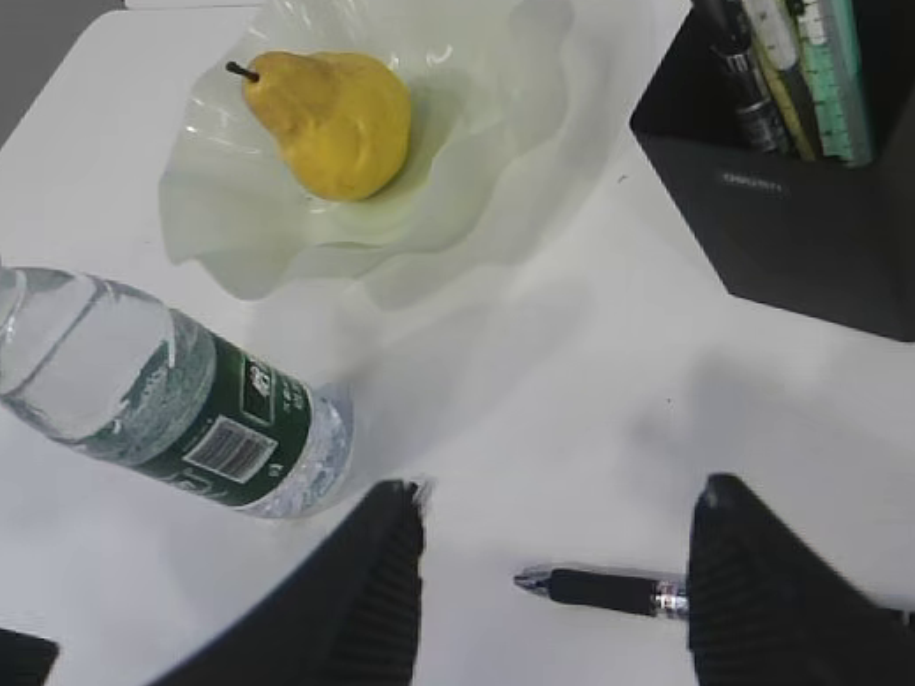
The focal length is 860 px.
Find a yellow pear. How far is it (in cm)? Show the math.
Location: (334, 108)
Endpoints: (300, 55), (385, 184)
Apparent span = sqrt((385 - 300)^2 + (184 - 55)^2) = 154 px
Real span ≈ 7.1 cm
Depth = focal length * real span / apparent span = 860 * 7.1 / 154 = 39.6 cm
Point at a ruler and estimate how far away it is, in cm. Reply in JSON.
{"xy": [831, 62], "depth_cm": 25.9}
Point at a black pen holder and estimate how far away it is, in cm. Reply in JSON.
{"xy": [831, 240], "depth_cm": 24.8}
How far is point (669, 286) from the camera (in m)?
0.346
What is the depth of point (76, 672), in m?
0.402
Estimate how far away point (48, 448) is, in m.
0.492
